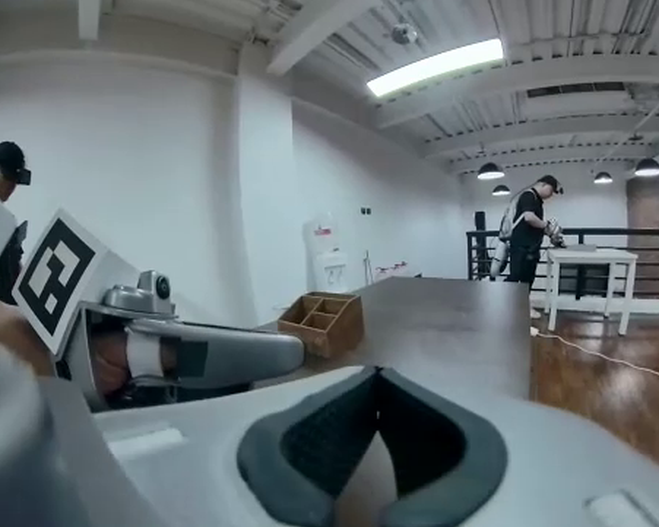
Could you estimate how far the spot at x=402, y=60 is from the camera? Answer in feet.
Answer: Roughly 6.0 ft.
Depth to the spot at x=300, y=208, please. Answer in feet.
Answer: Roughly 7.7 ft.
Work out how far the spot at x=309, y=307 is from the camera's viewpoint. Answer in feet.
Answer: Roughly 2.3 ft.
